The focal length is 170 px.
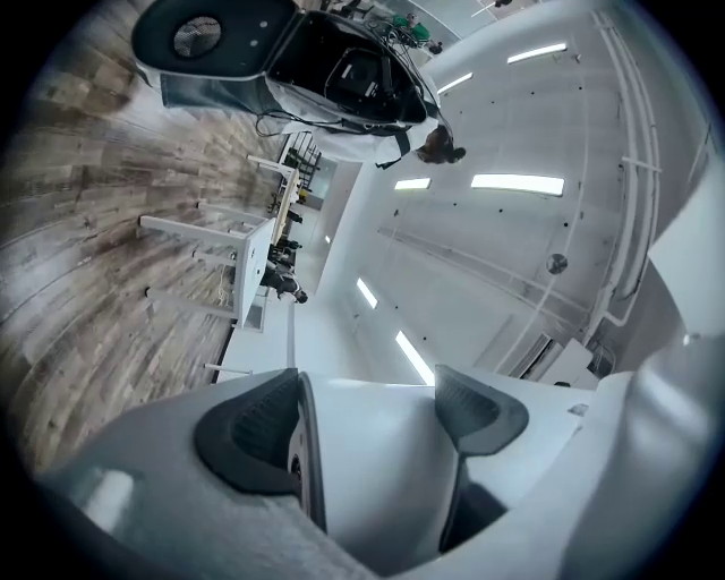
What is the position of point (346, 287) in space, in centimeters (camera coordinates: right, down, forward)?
(-58.5, 3.7, 536.9)

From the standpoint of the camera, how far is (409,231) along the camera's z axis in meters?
3.87

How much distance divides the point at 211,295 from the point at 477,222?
13.289 feet

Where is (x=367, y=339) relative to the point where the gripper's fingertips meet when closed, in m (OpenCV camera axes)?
(0.067, 1.257, 3.963)

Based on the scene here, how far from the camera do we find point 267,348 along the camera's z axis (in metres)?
3.03

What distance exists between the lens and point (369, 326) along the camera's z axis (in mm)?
4180

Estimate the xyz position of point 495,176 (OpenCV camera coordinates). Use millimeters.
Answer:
(1482, -1245, 1450)

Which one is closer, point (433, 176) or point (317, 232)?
point (433, 176)

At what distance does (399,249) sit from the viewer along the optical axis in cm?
394.1

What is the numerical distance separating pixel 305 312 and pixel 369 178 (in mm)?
4013

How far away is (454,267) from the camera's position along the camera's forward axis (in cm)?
248.8

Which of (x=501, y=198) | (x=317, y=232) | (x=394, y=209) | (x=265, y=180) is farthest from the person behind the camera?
(x=317, y=232)

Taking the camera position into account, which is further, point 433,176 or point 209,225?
point 433,176

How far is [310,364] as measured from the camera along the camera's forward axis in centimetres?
306.5

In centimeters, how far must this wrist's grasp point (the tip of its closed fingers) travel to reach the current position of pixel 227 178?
231.0

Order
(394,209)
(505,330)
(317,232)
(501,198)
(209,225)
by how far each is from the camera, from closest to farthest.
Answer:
(209,225) → (505,330) → (501,198) → (394,209) → (317,232)

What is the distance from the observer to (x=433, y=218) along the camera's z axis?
3.27 meters

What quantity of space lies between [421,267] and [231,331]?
4145 millimetres

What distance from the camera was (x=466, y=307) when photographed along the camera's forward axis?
2217 mm

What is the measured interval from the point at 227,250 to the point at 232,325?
187.3cm

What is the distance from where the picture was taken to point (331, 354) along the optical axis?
349.4cm

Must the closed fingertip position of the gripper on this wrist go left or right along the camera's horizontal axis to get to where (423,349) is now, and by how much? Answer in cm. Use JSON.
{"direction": "right", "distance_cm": 97.3}

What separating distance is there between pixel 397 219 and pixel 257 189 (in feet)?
11.07

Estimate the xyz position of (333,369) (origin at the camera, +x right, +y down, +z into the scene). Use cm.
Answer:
(-60.6, 164.9, 312.1)

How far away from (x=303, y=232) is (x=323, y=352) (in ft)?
15.54

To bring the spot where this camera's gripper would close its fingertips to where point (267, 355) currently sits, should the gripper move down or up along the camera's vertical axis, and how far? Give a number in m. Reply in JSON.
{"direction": "down", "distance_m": 1.272}

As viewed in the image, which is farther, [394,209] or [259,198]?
[394,209]
